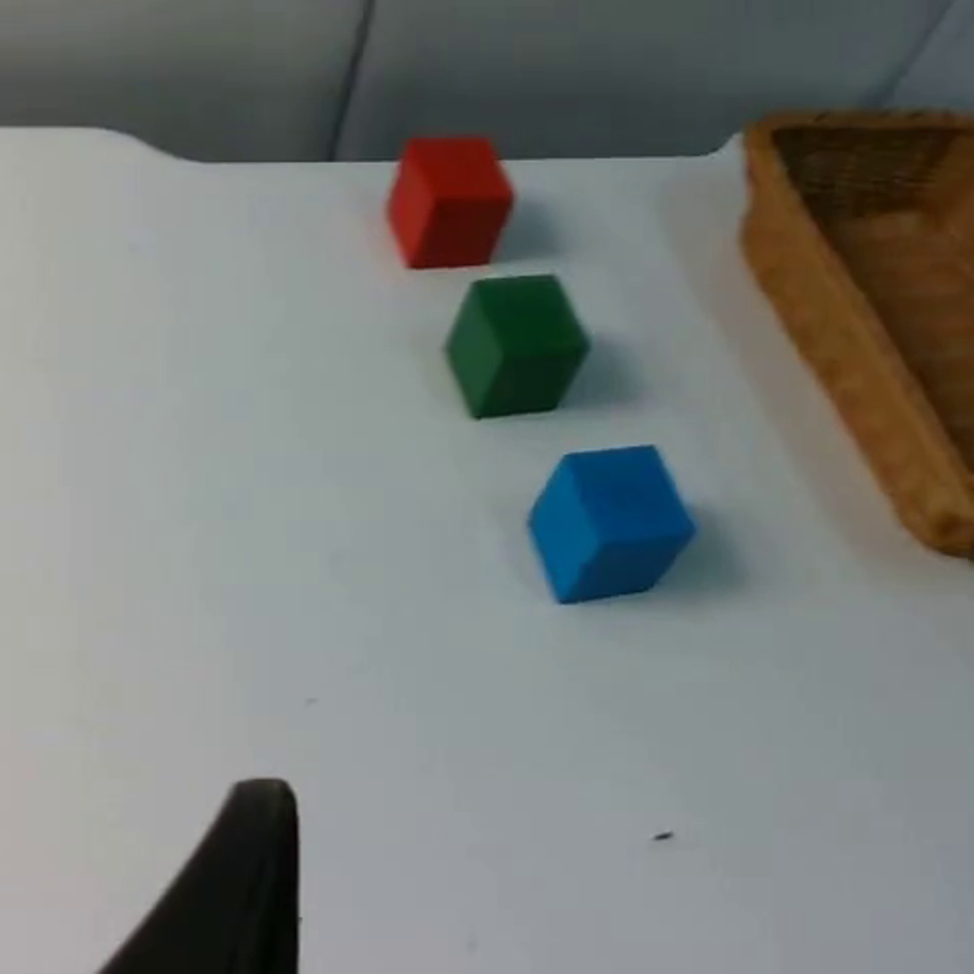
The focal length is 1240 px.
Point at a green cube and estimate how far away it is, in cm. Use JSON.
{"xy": [516, 345], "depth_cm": 60.0}
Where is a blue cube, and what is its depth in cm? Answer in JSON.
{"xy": [609, 518], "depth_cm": 54.6}
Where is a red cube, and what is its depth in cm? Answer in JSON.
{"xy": [453, 193], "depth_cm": 65.8}
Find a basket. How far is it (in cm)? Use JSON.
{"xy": [871, 224], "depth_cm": 79.8}
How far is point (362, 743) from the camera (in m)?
0.511
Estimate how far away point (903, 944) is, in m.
0.511
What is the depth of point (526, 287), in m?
0.627
